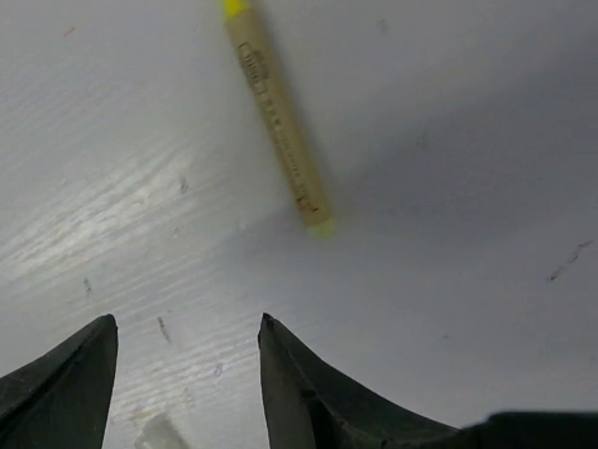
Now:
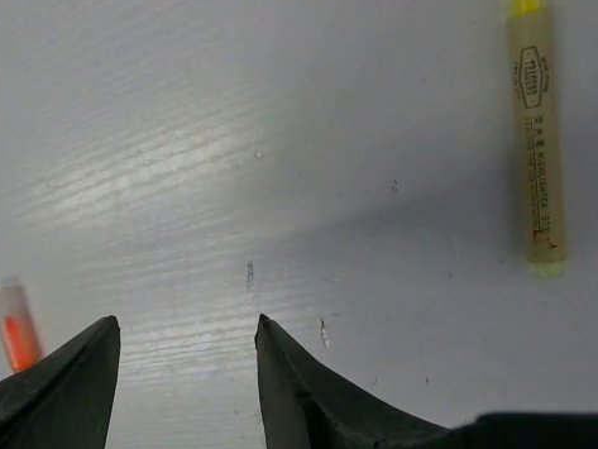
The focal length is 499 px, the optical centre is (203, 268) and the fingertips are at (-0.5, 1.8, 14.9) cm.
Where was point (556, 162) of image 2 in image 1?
[296, 136]
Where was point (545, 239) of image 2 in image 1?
[307, 204]
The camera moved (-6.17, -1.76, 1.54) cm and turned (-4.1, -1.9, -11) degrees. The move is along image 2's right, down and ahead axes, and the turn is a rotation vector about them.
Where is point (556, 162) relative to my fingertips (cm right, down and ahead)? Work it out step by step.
Match in image 1: (296, 136)
Lens distortion: small
Corrected for the turn = (296, 136) rotated by (4.1, 1.9, 11) degrees = (343, 119)
Disparity in x = 343 − 556 = -213 px
Pixels from centre = 343 − 203 = 140 px
Depth = (focal length × move right − pixels from centre × move ahead) ÷ disparity = (499 × (-6.17) − 140 × 1.54) ÷ (-213) = (-3078.83 − 215.6) ÷ (-213) = -3294.43 ÷ (-213) = 15.5 cm
Right of the camera = (x − centre x) × depth ÷ focal length = (556 − 203) × 15.5 ÷ 499 = 11.0 cm
Down from the camera = (y − centre y) × depth ÷ focal length = (162 − 268) × 15.5 ÷ 499 = -3.3 cm
Offset = (right, down, depth) − fingertips = (11.0, -3.3, 15.5) − (-0.5, 1.8, 14.9) = (11.5, -5.1, 0.6) cm
Would the fingertips close on that exact spot? no
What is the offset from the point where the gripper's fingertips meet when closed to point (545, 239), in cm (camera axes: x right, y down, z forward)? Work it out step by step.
Match in image 1: (307, 204)
Lens distortion: small
Corrected for the turn = (307, 204) rotated by (4.1, 1.9, 11) degrees = (339, 190)
Disparity in x = 339 − 545 = -206 px
Pixels from centre = 339 − 203 = 136 px
Depth = (focal length × move right − pixels from centre × move ahead) ÷ disparity = (499 × (-6.17) − 136 × 1.54) ÷ (-206) = (-3078.83 − 209.44) ÷ (-206) = -3288.27 ÷ (-206) = 16.0 cm
Right of the camera = (x − centre x) × depth ÷ focal length = (545 − 203) × 16.0 ÷ 499 = 11.0 cm
Down from the camera = (y − centre y) × depth ÷ focal length = (239 − 268) × 16.0 ÷ 499 = -0.9 cm
Offset = (right, down, depth) − fingertips = (11.0, -0.9, 16.0) − (-0.5, 1.8, 14.9) = (11.5, -2.7, 1.1) cm
Would the fingertips close on that exact spot? no
